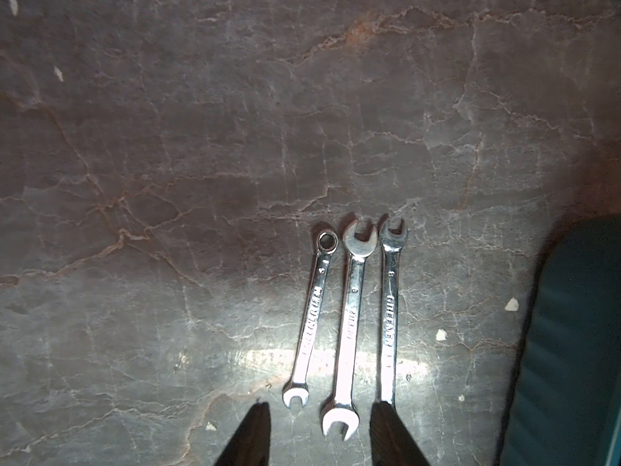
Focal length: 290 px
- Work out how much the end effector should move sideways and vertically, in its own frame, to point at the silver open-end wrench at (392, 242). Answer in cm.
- In the gripper's frame, pointing the fingers straight at the silver open-end wrench at (392, 242) calls for a shift of 4.0 cm right and 2.1 cm up.
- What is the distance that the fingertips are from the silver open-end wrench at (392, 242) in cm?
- The distance separating the silver open-end wrench at (392, 242) from the fingertips is 9.4 cm.
